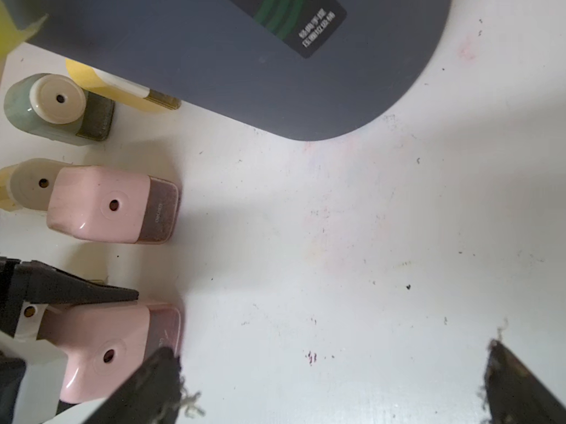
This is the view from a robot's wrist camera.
* **the pink sharpener @ [97, 351] offset from gripper (L/R):** Left by 163 millimetres
* **forward TCP travel left to the pink sharpener @ [97, 351]:** 110 millimetres
